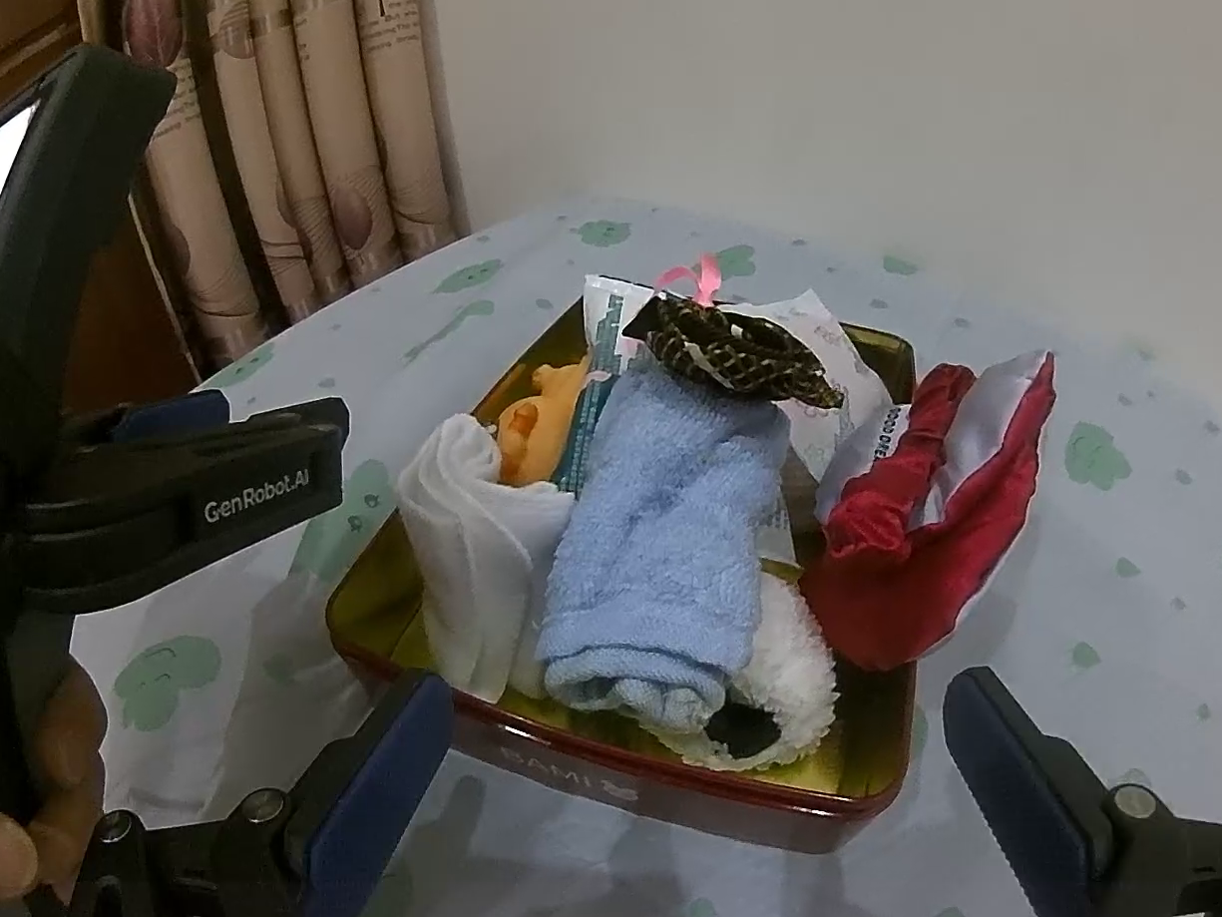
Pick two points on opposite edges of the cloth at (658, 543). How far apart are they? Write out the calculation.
Physical size ≈ 5.2 cm
Edge pixels: (569, 523), (757, 566)
Size in the image = sqrt((757 - 569)^2 + (566 - 523)^2) = 193 px
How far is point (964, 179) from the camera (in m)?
0.38
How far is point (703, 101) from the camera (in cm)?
45.5
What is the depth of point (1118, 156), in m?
0.30
